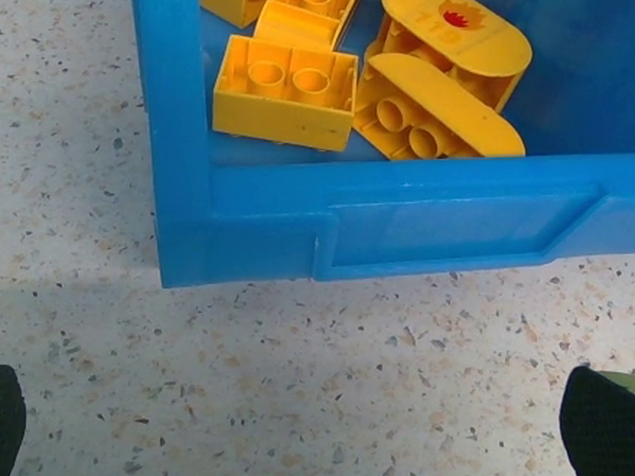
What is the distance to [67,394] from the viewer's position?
0.151 meters

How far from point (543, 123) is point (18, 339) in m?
0.191

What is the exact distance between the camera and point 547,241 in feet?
0.536

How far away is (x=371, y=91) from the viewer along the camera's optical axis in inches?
7.91

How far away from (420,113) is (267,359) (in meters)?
0.097

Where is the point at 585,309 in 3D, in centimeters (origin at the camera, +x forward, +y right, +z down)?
(19.4, 8.9, 2.3)

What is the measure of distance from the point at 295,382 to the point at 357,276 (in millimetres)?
36

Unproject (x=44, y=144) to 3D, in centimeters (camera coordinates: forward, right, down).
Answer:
(19.3, -9.8, -3.3)

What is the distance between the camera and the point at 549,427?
171 mm

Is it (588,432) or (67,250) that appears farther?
(67,250)

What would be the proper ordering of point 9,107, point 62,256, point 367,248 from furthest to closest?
point 9,107, point 62,256, point 367,248

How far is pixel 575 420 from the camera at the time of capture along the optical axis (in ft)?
0.310

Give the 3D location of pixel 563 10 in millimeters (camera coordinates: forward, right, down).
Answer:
(197, 87, -81)

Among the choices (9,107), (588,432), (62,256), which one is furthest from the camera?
(9,107)

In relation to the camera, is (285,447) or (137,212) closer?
(285,447)

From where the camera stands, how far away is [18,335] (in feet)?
0.514

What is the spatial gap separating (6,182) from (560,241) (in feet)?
0.575

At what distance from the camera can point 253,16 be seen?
0.237 m

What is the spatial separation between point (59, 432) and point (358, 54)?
0.181 metres

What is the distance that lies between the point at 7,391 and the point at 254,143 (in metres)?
0.130

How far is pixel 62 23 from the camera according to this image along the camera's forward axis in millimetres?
229

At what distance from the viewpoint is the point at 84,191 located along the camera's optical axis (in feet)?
0.610

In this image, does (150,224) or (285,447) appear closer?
(285,447)
